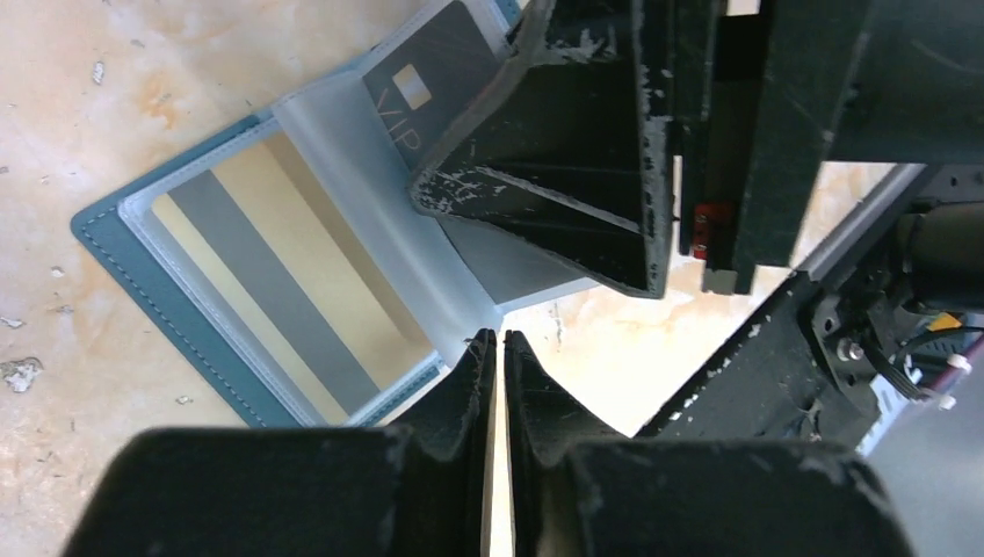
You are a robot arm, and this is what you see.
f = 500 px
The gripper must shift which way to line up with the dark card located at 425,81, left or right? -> Left
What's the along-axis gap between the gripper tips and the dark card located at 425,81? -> 5.2 cm
